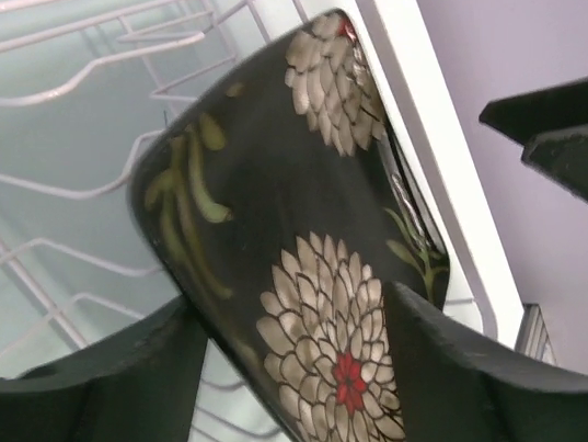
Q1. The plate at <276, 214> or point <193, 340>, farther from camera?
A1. plate at <276, 214>

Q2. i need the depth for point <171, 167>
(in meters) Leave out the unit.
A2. 0.123

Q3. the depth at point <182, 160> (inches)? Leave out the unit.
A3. 5.1

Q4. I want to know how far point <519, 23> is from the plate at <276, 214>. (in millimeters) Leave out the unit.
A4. 524

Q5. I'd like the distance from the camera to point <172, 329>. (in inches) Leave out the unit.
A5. 4.2

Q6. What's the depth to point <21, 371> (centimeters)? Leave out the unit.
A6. 18.0

